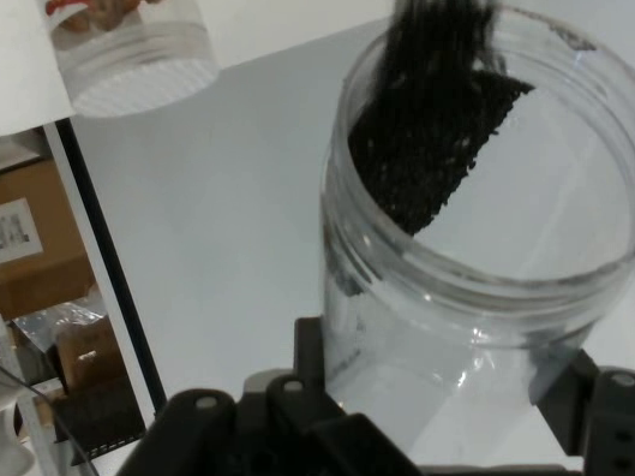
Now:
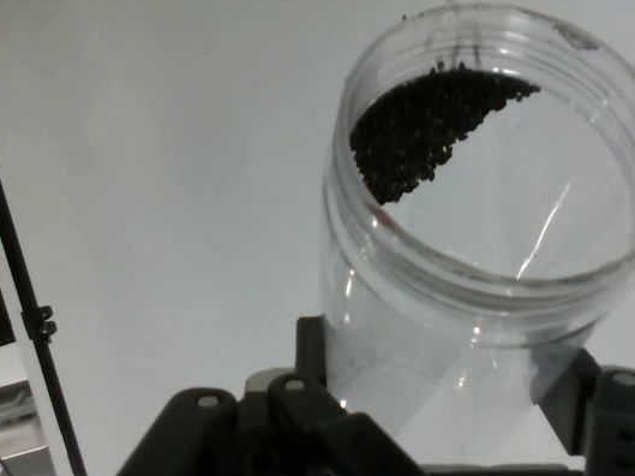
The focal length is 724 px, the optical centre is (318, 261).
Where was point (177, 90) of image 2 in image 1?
[279, 186]
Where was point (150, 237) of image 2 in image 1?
[265, 327]
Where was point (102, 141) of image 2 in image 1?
[215, 241]
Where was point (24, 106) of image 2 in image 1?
[144, 217]
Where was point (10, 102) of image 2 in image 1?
[132, 215]
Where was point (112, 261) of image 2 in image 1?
[231, 353]
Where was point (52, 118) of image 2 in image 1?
[169, 225]
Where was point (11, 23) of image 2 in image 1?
[128, 144]
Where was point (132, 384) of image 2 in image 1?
hidden
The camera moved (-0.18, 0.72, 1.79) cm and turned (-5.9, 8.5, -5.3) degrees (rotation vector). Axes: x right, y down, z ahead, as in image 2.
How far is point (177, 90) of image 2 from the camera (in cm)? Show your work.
Same point in image 1: (279, 186)
Lens distortion: small
With the camera's turn undone = (279, 186) rotated by (5.9, -8.5, 5.3) degrees = (179, 99)
Disparity in y = 99 - 90 = 9 px, too small to triangulate
Depth ≈ 100.0 cm
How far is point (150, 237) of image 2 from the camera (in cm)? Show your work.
Same point in image 1: (265, 327)
Lens distortion: small
With the camera's turn undone = (265, 327) rotated by (5.9, -8.5, 5.3) degrees = (153, 243)
Disparity in y = 243 - 237 = 6 px, too small to triangulate
Depth ≈ 102.9 cm
